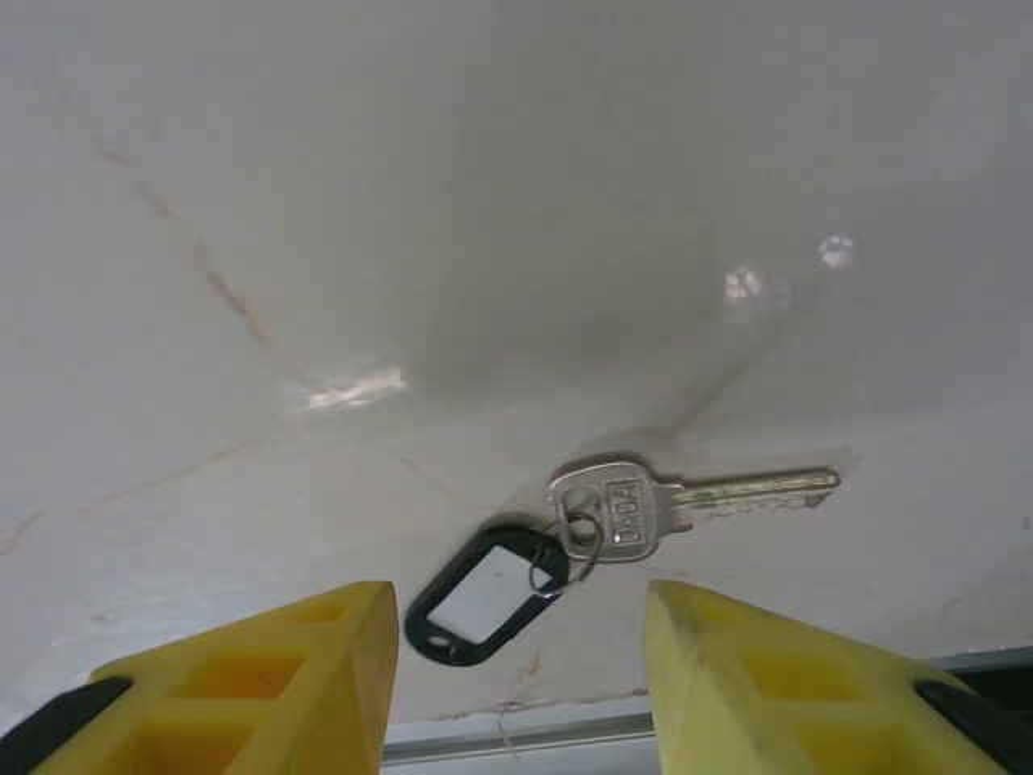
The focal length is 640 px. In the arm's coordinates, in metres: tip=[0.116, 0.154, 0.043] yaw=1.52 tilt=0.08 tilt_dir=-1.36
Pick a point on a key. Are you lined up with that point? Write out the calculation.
Key: at (648, 504)
Where the gripper would land: (534, 480)
Offset right in the image ≈ 0.022 m
Offset up in the image ≈ -0.005 m
Image right, in the arm's axes = (cos(yaw), sin(yaw)) = (cos(1.52), sin(1.52)) = (0.051, 0.999)
Image up, in the arm's axes = (-sin(yaw), cos(yaw)) = (-0.999, 0.051)
Move = offset right · image right + offset up · image up = 0.022 · (0.051, 0.999) + (-0.005) · (-0.999, 0.051) = (0.006, 0.022) m
New position = tip + move = (0.116, 0.154) + (0.006, 0.022) = (0.122, 0.176) m
Distance to move = √(0.006² + 0.022²) = 0.023 m
Lined up (within 0.02 m)? 0.023 ≥ 0.02, so no
